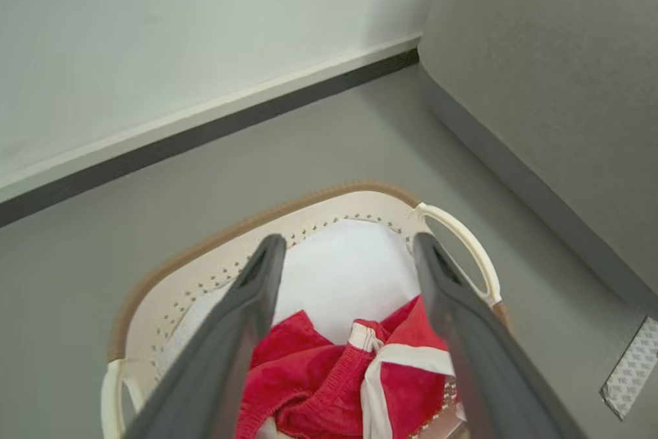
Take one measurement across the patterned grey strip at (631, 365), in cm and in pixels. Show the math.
True size ~ 4.8 cm
Edge pixels: (620, 358), (649, 376)
Size in pixels = sqrt((649 - 620)**2 + (376 - 358)**2) = 34 px
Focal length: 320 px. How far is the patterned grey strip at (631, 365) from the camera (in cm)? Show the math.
Depth = focal length * true size / size in pixels = 320 * 4.8 / 34 = 45.2 cm
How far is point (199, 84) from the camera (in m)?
0.43
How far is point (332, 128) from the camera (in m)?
0.58
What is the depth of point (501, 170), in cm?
47.5
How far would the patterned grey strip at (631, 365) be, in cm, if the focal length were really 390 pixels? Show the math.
Depth = focal length * true size / size in pixels = 390 * 4.8 / 34 = 55.1 cm
